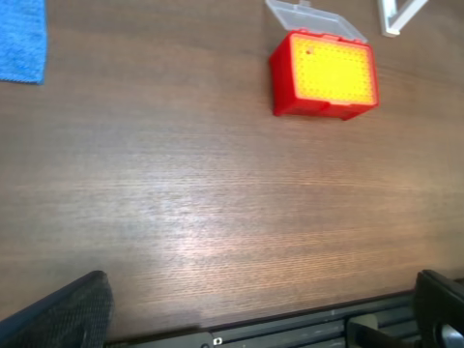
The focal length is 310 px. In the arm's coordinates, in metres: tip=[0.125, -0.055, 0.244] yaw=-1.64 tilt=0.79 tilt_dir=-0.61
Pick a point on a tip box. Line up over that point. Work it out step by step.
Tip box: pixel (326, 75)
Where the gripper would land: (156, 249)
Offset right in the picture: about 0.170 m
Offset up in the picture: about 0.203 m
Picture right, in the arm's axes = (cos(yaw), sin(yaw)) = (cos(-1.64), sin(-1.64)) = (-0.069, -0.998)
Picture up, in the arm's axes = (-sin(yaw), cos(yaw)) = (0.998, -0.069)
Move = offset right * picture right + offset up * picture up = 0.170 * (-0.069, -0.998) + 0.203 * (0.998, -0.069) = (0.191, -0.184) m
New position = tip + move = (0.125, -0.055) + (0.191, -0.184) = (0.316, -0.239) m
Length of the move = sqrt(0.191^2 + (-0.184)^2) = 0.265 m
Already lined up (within 0.02 m)? 0.265 >= 0.02, so no
